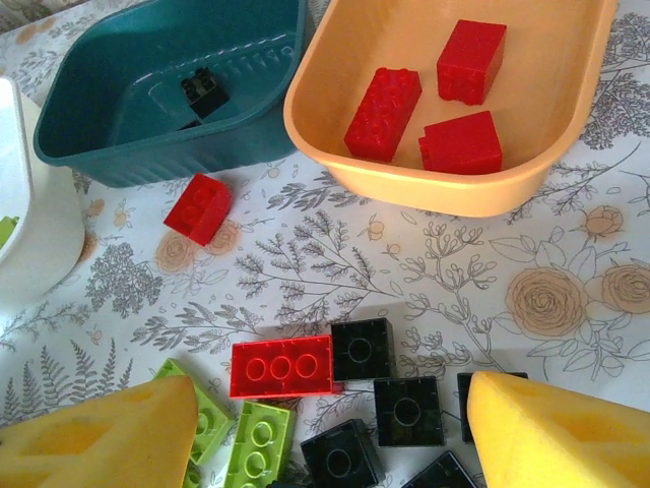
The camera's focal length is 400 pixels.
Input: I'd like the distance from the camera to the orange tray near (437, 188). Tell me briefly.
Output: I'd estimate 200 mm.
Input: Where do I need to move, side to side and up and down, to be pointing at the orange tray near (437, 188)? Tell me briefly.
Output: Go 55 mm to the right and 12 mm up.
Input: How much further along its pointing direction must the tool tip go to reach the level of the teal tray near (152, 153)? Tell me briefly.
Output: About 221 mm.
Input: What lateral offset do the fingertips have to make up to be aligned with the teal tray near (152, 153)? Tell me briefly.
Output: 128 mm to the left to line up with the teal tray near (152, 153).
